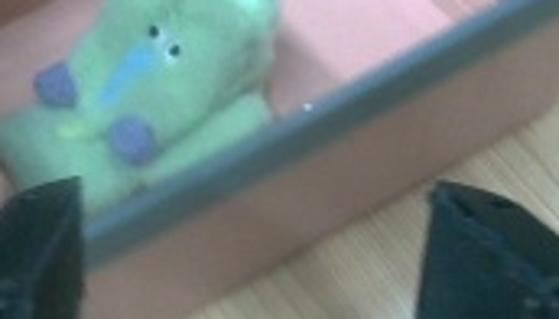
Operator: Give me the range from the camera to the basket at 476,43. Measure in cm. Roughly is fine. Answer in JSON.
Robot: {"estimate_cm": 19}
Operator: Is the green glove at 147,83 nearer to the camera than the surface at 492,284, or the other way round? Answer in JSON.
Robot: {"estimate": "surface at 492,284"}
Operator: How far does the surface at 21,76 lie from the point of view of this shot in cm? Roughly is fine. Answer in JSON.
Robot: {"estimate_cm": 31}
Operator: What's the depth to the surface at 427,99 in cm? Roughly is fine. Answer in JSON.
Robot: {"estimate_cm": 21}
